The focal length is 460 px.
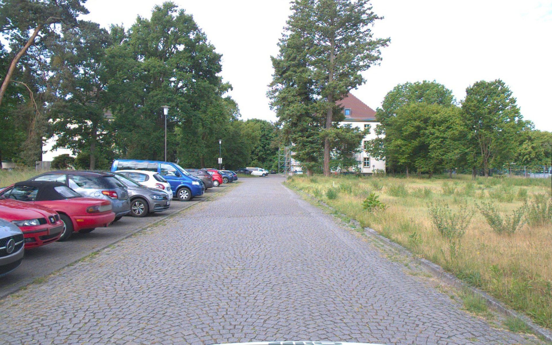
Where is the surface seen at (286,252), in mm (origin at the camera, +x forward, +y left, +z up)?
(8574, -114, -1461)

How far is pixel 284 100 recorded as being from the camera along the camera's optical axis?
64501 mm

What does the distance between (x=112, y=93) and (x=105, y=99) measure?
6.46m

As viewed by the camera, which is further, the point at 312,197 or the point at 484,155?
the point at 484,155

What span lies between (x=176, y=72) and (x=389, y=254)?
2570 inches

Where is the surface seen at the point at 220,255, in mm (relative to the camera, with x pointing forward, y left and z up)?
(8314, 1066, -1464)

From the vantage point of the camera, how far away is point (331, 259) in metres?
8.09

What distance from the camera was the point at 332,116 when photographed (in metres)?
66.7

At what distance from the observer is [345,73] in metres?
63.1

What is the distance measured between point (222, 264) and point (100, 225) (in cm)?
413

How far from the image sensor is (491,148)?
54586 millimetres

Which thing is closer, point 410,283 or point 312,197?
point 410,283

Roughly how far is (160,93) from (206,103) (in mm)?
10446

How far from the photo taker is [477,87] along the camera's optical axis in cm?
5437

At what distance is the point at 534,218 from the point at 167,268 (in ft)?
31.7

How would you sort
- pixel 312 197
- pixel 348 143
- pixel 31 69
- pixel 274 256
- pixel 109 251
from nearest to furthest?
pixel 274 256, pixel 109 251, pixel 312 197, pixel 31 69, pixel 348 143

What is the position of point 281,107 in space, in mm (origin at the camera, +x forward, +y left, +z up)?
(72513, -128, 9309)

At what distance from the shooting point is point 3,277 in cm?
595

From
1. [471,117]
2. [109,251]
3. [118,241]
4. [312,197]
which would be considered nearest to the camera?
[109,251]

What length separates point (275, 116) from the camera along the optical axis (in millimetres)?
67481

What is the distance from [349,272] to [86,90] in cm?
6069

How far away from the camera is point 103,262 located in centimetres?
805

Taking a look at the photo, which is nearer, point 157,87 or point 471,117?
point 471,117
